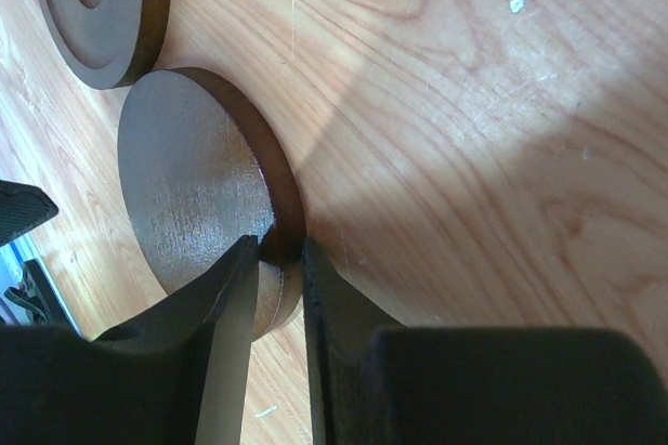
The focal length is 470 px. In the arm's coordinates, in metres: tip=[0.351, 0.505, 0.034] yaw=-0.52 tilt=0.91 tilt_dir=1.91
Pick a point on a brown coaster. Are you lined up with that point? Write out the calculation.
Brown coaster: at (210, 187)
Where the gripper would land if it went straight down: (278, 243)
Error right in the image ≈ -0.030 m
Error up in the image ≈ 0.012 m
Image right, in the arm's axes = (cos(yaw), sin(yaw)) = (cos(-0.52), sin(-0.52)) = (0.868, -0.497)
Image up, in the arm's axes = (-sin(yaw), cos(yaw)) = (0.497, 0.868)
Move = error right × image right + error up × image up = -0.030 × (0.868, -0.497) + 0.012 × (0.497, 0.868) = (-0.020, 0.025) m
Target = tip + move = (0.351, 0.505) + (-0.020, 0.025) = (0.331, 0.530) m
Length of the move = √((-0.020)² + 0.025²) = 0.032 m
Lined up (within 0.02 m)? 0.032 ≥ 0.02, so no
